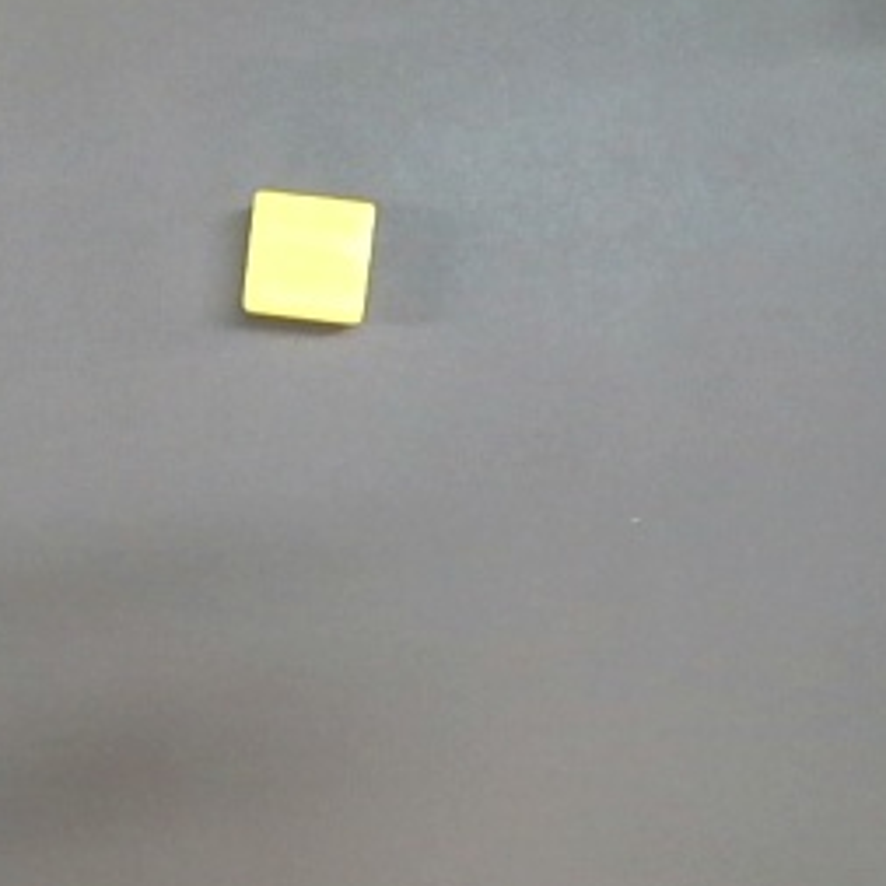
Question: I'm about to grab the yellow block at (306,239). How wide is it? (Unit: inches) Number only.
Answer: 1.9

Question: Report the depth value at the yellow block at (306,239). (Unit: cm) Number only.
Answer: 55.2

